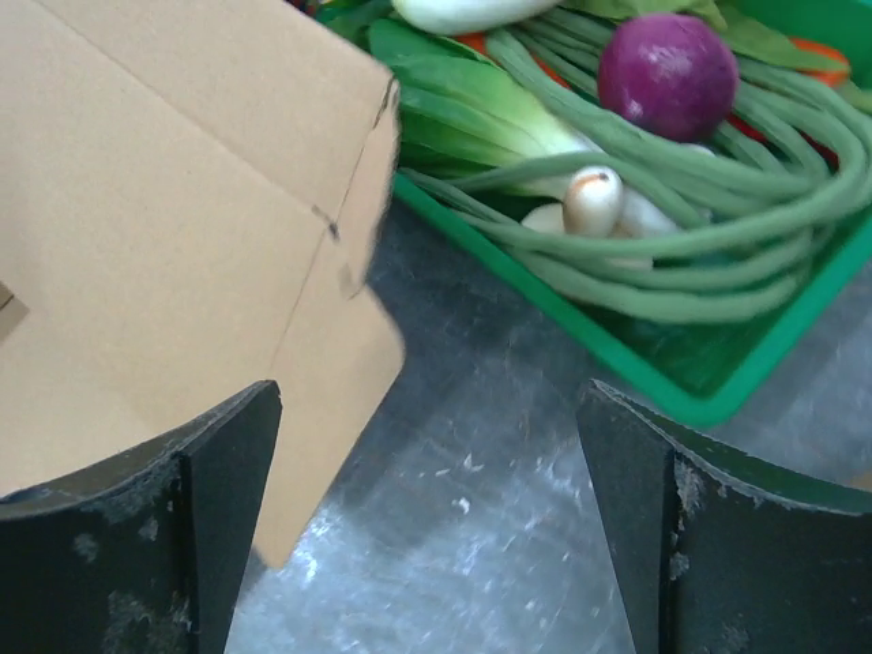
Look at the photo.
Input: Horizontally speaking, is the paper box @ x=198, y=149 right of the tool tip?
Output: Nope.
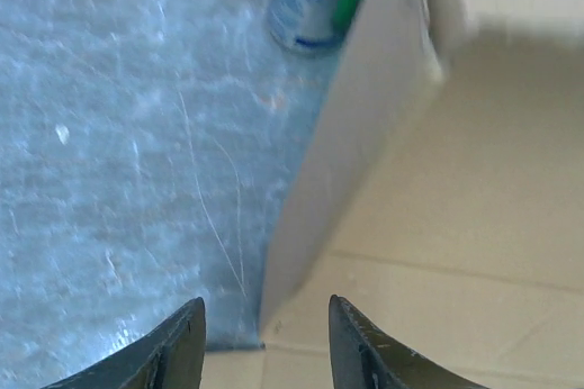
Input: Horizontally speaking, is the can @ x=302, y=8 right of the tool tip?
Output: Yep.
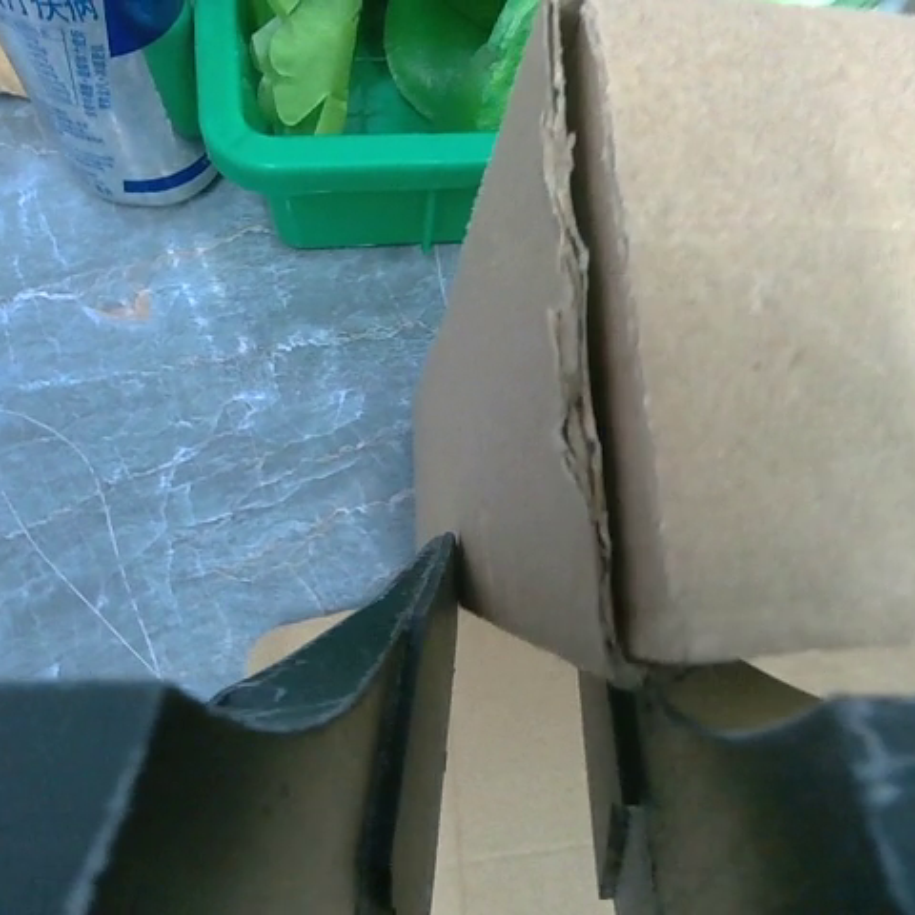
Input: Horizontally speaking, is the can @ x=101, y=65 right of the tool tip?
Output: Nope.
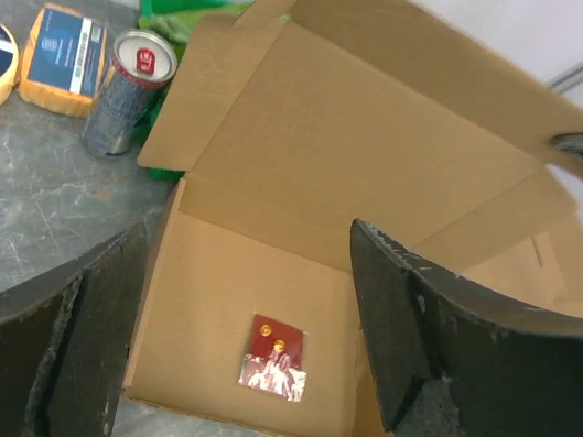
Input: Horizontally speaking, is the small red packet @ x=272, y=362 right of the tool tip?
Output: Yep.
